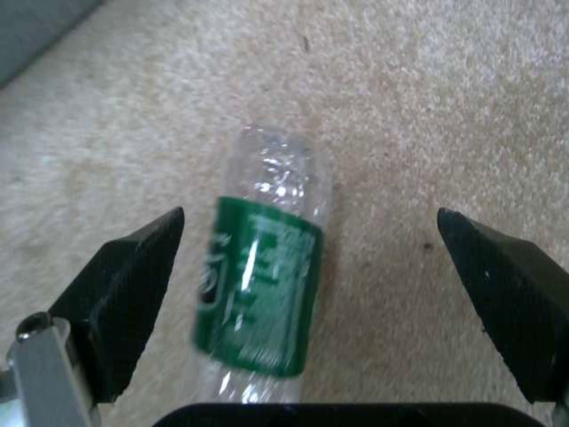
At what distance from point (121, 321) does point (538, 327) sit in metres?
0.111

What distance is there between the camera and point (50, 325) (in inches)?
2.59

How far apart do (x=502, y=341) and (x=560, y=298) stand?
19mm

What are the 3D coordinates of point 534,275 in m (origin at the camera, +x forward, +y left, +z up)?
(0.078, -0.069, -0.013)

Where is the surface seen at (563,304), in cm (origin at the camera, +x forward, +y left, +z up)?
(7.0, -6.9, -1.7)

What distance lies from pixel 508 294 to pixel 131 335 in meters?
0.111

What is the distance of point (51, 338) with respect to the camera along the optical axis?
6.3cm

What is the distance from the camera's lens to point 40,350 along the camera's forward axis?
0.062m

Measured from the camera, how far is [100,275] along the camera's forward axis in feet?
0.260

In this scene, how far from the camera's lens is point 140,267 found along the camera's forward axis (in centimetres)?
8.8

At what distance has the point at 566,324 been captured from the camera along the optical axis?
68 millimetres

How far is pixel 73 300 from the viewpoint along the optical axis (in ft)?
0.236

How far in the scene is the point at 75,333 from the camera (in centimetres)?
6.8
